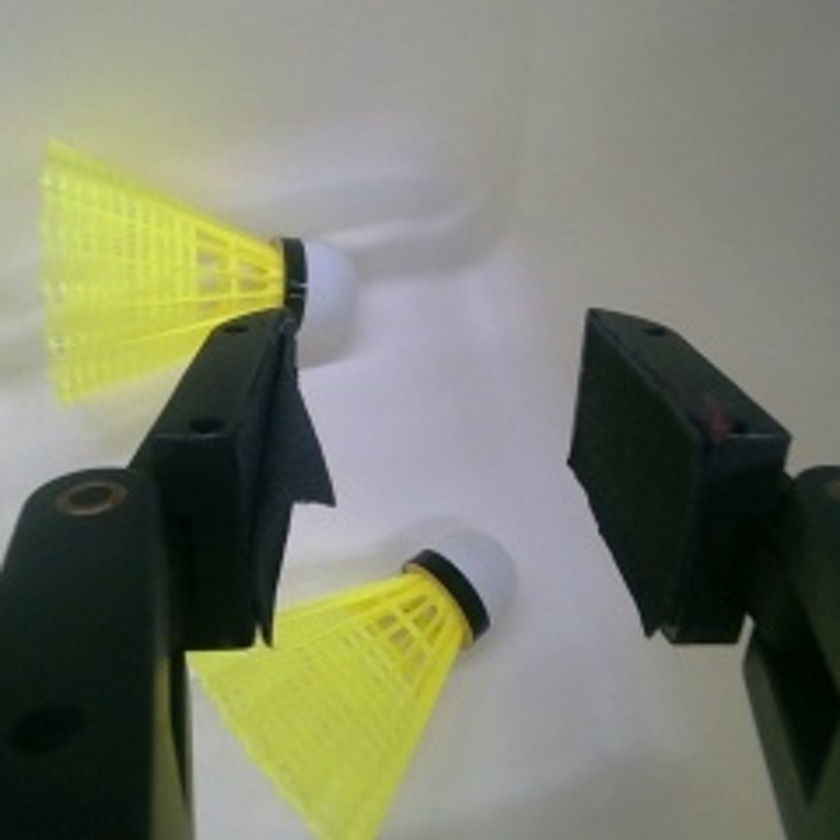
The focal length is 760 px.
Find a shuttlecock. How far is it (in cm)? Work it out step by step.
Location: (159, 271)
Edges: (43, 273), (351, 273)
Size in the image = 351 − 43 = 308 px
Physical size ≈ 7.8 cm
Distance = focal length × physical size ÷ size in the image = 760 × 7.8 ÷ 308 = 19.2 cm
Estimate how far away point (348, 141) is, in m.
0.23
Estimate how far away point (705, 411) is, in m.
0.09
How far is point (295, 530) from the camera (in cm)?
21.4
